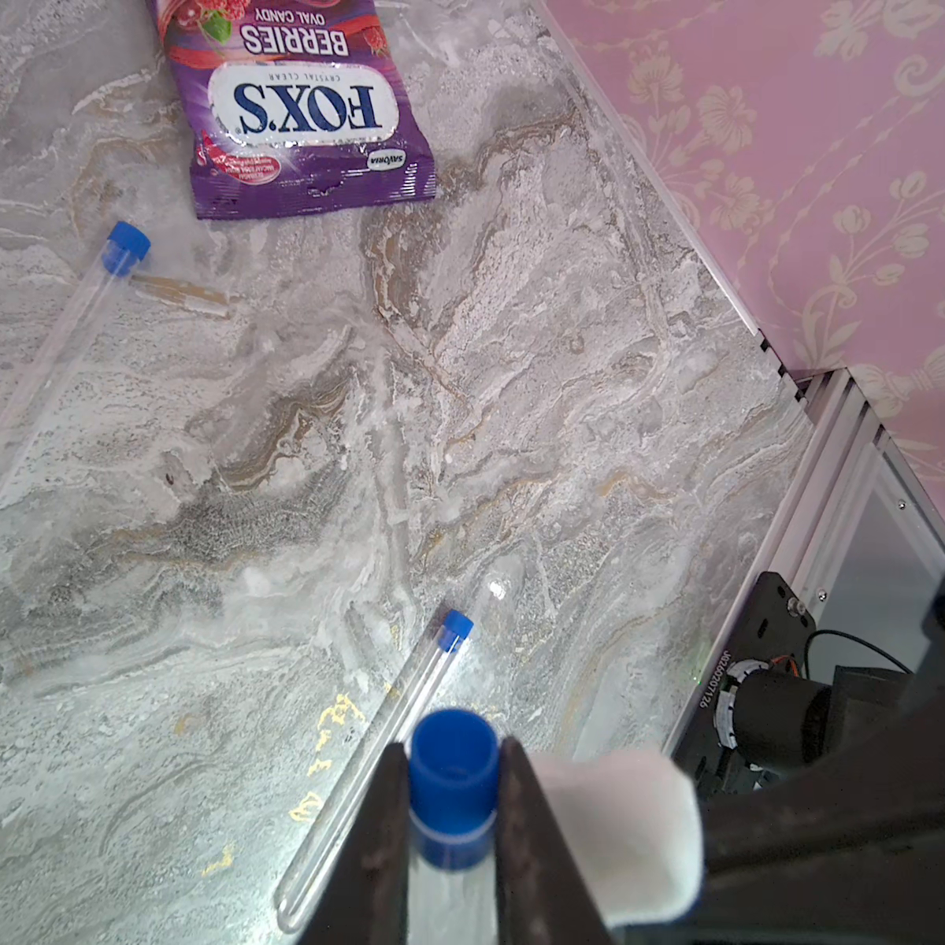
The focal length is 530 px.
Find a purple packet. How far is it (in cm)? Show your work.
Position in the image: (289, 83)
Edge pixels: (186, 112), (401, 85)
Apparent size = √((401 - 186)² + (112 - 85)²) = 217 px
True size ≈ 11.5 cm
Depth = focal length · true size / apparent size = 530 · 11.5 / 217 = 28.1 cm
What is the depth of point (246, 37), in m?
0.251
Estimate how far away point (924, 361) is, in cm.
46.0
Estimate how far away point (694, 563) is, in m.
0.396
